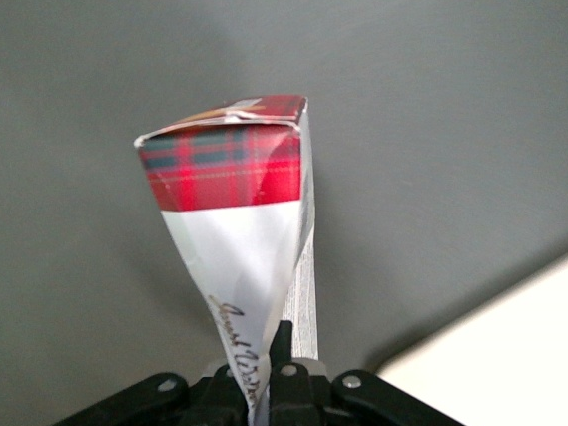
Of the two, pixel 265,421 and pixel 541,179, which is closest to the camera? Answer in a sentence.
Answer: Pixel 265,421 is the nearer one.
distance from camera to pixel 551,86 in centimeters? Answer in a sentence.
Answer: Pixel 551,86 sits about 23.6 cm away.
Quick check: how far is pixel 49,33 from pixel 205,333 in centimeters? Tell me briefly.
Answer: Approximately 23.9 cm.
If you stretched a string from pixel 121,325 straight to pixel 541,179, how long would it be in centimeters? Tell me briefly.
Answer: Looks like 33.0 cm.
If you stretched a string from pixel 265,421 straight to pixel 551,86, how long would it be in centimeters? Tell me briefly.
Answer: 25.6 cm
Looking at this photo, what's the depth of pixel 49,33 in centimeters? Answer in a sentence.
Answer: That's 25.8 cm.
